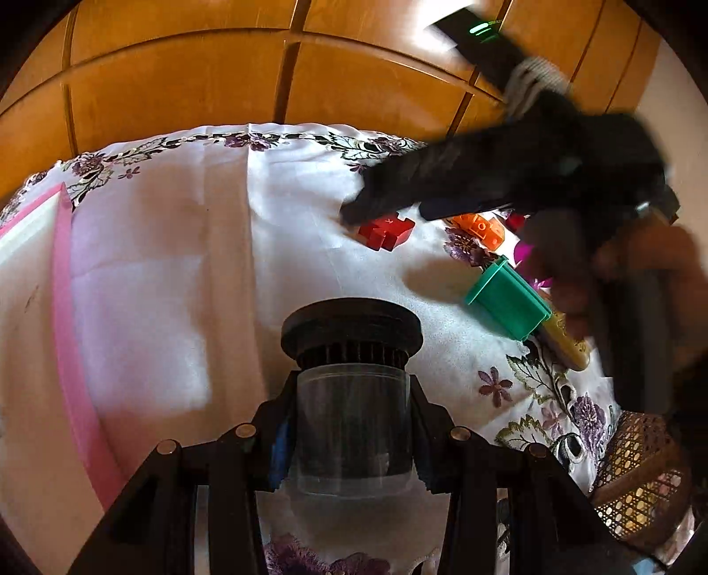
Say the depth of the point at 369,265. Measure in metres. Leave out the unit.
0.186
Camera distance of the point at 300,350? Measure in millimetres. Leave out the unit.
100
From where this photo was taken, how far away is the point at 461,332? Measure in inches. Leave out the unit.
6.7
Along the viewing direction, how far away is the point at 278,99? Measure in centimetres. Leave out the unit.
33.5
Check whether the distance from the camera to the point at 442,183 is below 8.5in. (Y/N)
Y
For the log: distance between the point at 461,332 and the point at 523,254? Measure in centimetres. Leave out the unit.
12.4
